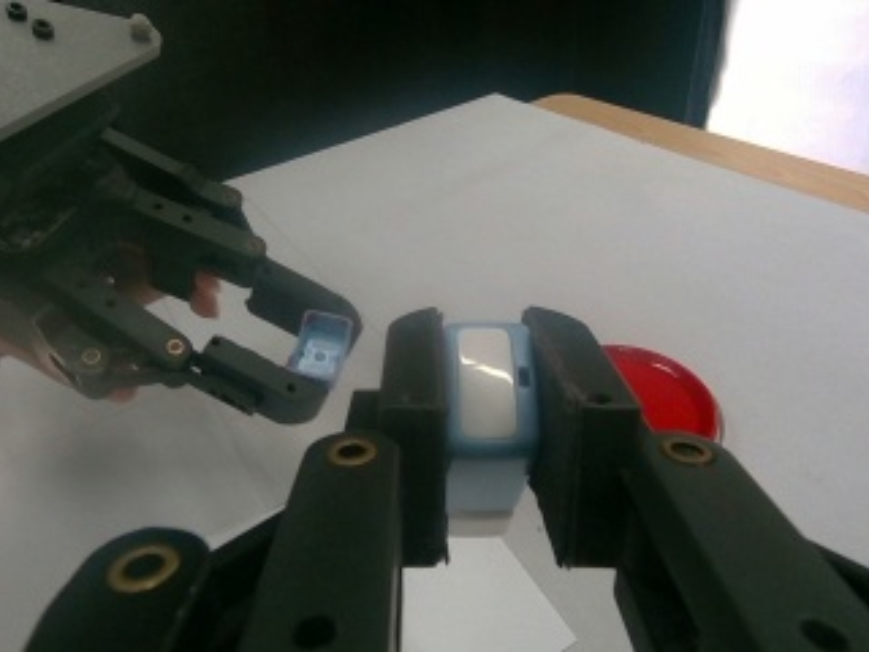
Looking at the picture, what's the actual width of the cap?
1.6 cm.
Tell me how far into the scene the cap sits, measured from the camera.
19.3 cm.
